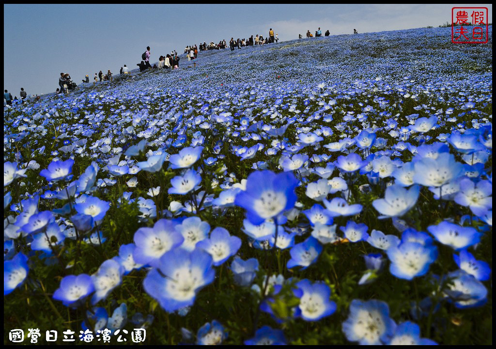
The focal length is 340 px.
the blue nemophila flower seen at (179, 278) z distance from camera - 13.5 cm
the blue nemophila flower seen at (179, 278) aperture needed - 2.8 cm
